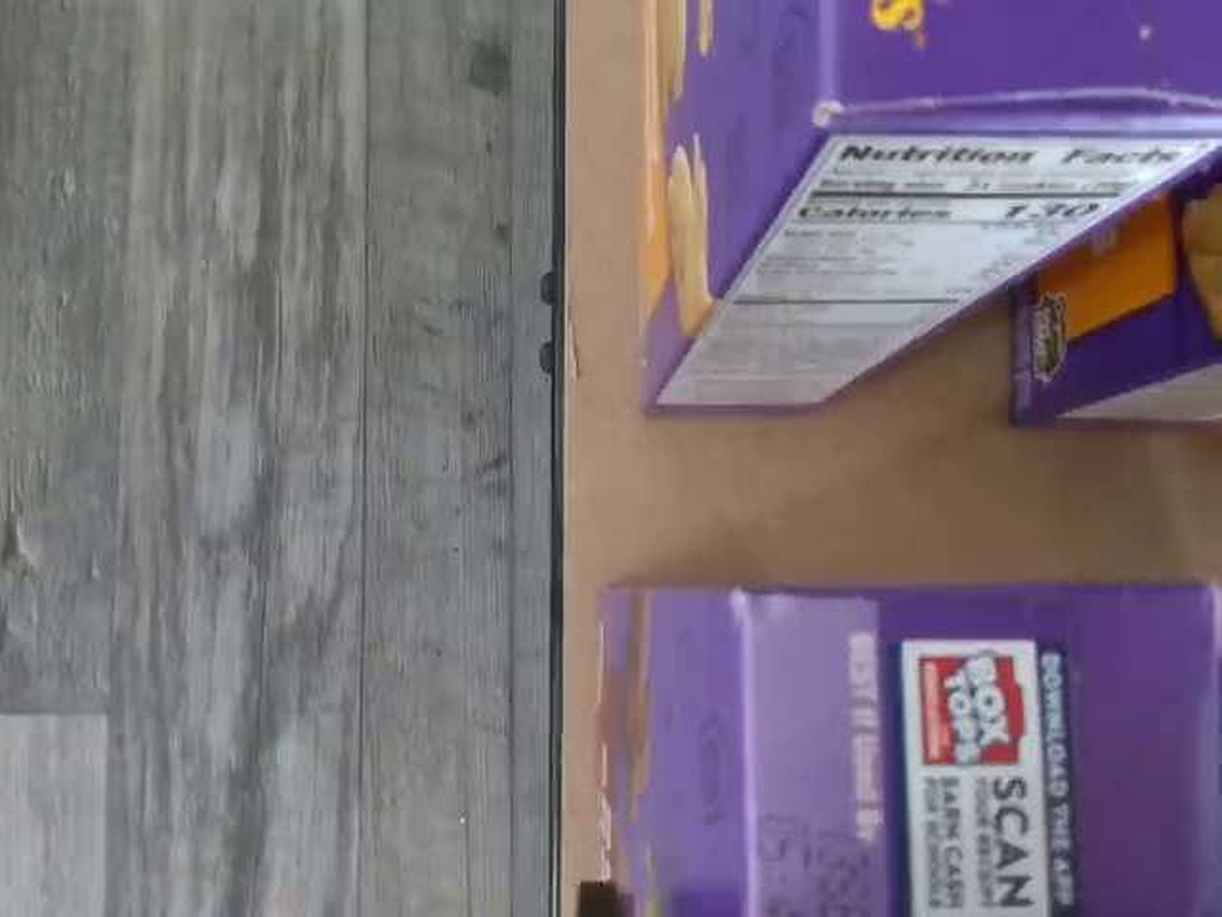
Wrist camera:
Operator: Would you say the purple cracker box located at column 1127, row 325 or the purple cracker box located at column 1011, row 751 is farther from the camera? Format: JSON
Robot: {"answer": "purple cracker box located at column 1127, row 325"}
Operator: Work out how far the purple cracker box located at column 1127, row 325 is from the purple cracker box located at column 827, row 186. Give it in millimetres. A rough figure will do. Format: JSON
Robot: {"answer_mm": 151}
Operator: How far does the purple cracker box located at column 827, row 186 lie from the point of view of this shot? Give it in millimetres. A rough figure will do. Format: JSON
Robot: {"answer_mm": 128}
